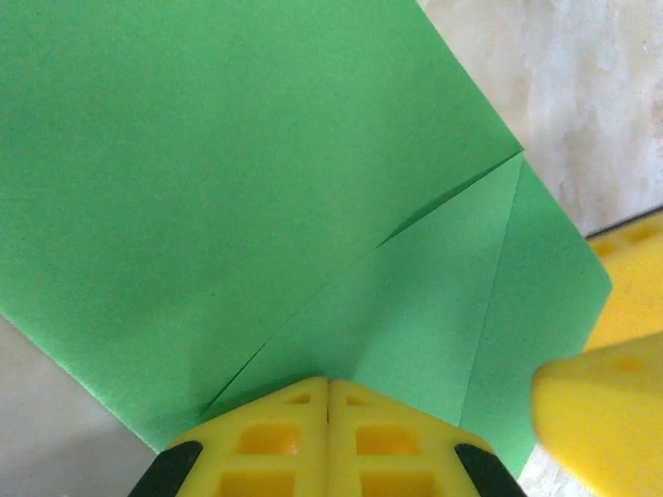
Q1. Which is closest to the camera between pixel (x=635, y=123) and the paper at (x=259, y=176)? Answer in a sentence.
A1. Checking pixel (x=635, y=123) against the paper at (x=259, y=176), the one with less depth is the paper at (x=259, y=176).

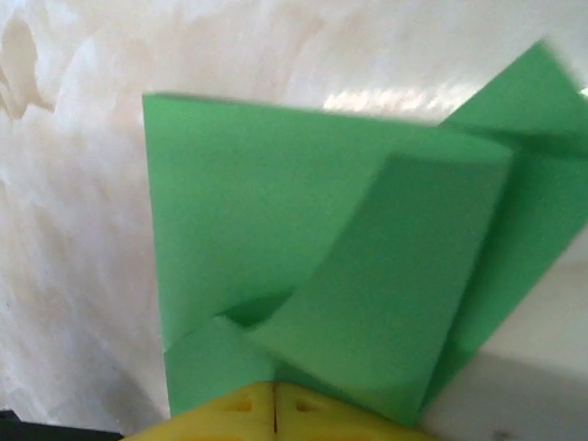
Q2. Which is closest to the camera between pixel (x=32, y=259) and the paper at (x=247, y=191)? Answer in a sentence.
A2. Checking pixel (x=32, y=259) against the paper at (x=247, y=191), the one with less depth is the paper at (x=247, y=191).

